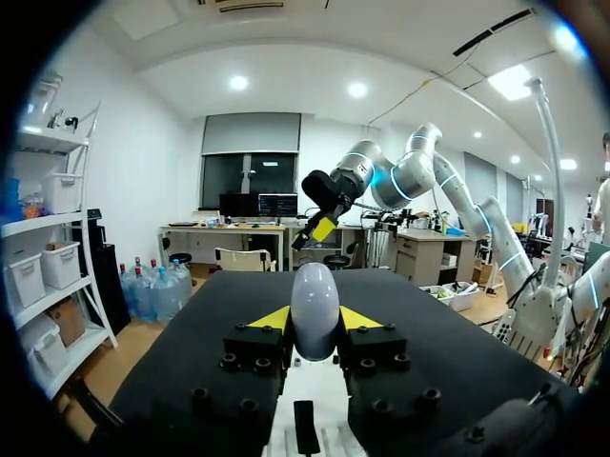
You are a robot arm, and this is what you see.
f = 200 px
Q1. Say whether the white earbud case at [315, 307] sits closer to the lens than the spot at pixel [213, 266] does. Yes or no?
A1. Yes

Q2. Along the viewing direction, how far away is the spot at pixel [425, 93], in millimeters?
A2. Around 1711 mm

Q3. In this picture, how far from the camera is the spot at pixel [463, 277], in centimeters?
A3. Around 180.6 cm

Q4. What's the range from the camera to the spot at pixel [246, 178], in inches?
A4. Around 111.7 in

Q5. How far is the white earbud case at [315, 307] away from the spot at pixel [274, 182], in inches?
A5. Around 117.3 in

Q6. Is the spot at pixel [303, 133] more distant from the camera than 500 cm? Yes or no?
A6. No

